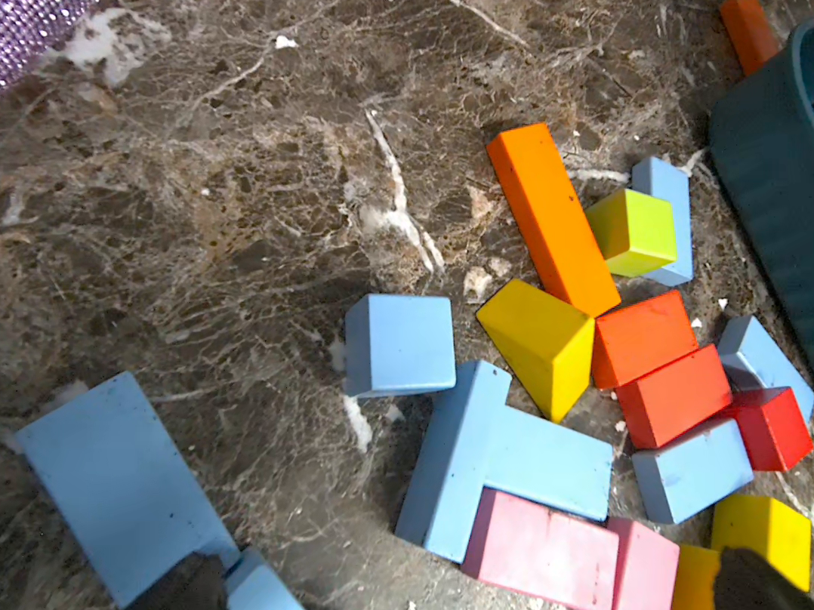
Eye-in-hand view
The matte sky-blue block at [687, 475] gets reached by a sideways scan starting at the image centre if the scan goes which way, right or left?
Answer:
right
With two side-by-side cameras at this spot, which would have the bigger pixel offset between views: the blue block at [103, 456] or the matte sky-blue block at [687, 475]?
Answer:
the blue block
To push the blue block at [103, 456] toward the red block at [677, 396], should I put my hand on the left or right side of the blue block at [103, 456], as seen from the camera?
Answer:
left
If the camera were centred on the matte sky-blue block at [687, 475] and should pan to centre the blue block at [103, 456], which pan direction would be an error, left or right?
Answer:
right
If both were identical tools, which would look larger to this wrist camera, the matte sky-blue block at [687, 475] or the blue block at [103, 456]?
Answer:
the blue block
